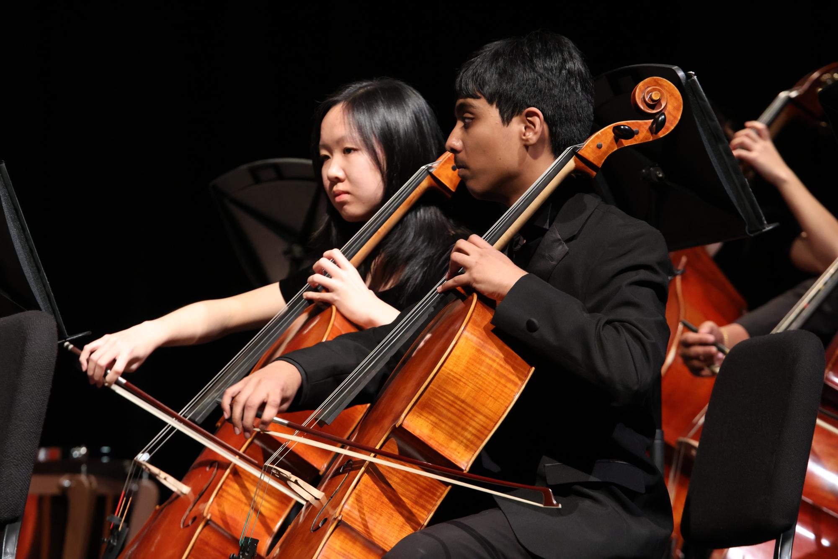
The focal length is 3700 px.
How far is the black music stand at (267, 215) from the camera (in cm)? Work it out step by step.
Edge pixels: (245, 163), (291, 274)
Physical span ~ 20.7 cm
Span in the image = sqrt((291 - 245)**2 + (274 - 163)**2) = 120 px
Distance from the camera = focal length * physical span / span in the image = 3700 * 20.7 / 120 = 638.2 cm
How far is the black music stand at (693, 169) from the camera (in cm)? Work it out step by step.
Edge pixels: (614, 70), (701, 245)
Physical span ~ 31.1 cm
Span in the image = sqrt((701 - 614)**2 + (245 - 70)**2) = 195 px
Distance from the camera = focal length * physical span / span in the image = 3700 * 31.1 / 195 = 590.1 cm
